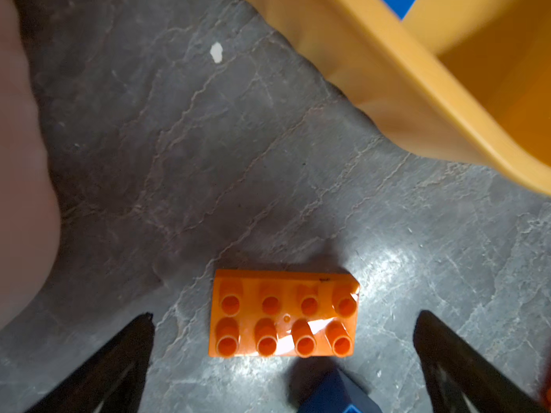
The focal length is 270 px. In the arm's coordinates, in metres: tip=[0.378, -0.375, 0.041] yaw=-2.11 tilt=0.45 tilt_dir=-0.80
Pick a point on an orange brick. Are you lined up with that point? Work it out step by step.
Orange brick: pixel (277, 293)
Going straight down, the gripper lands at: (276, 304)
Offset right in the picture ≈ 0.001 m
Offset up in the picture ≈ 0.005 m
Picture right, in the arm's axes = (cos(yaw), sin(yaw)) = (cos(-2.11), sin(-2.11)) = (-0.513, -0.858)
Picture up, in the arm's axes = (-sin(yaw), cos(yaw)) = (0.858, -0.513)
Move = offset right · picture right + offset up · picture up = 0.001 · (-0.513, -0.858) + 0.005 · (0.858, -0.513) = (0.004, -0.003) m
New position = tip + move = (0.378, -0.375) + (0.004, -0.003) = (0.382, -0.378) m
Length of the move = √(0.004² + (-0.003)²) = 0.005 m
Lined up (within 0.02 m)? 0.005 < 0.02, so yes
